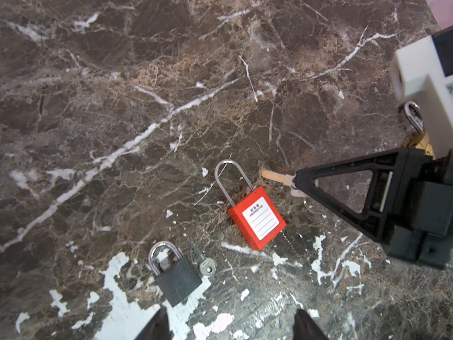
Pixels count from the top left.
Question: Name the side of the dark padlock at (178, 280) where the red padlock at (256, 217) isn't, left or right.
Answer: left

Question: To guide a person at the camera from the red padlock at (256, 217) to the dark padlock at (178, 280), do I say go left or right?
Answer: left

Question: Picture a shutter sliding up over the image from the bottom. Which gets covered first: the dark padlock at (178, 280) or the red padlock at (256, 217)?
Answer: the dark padlock

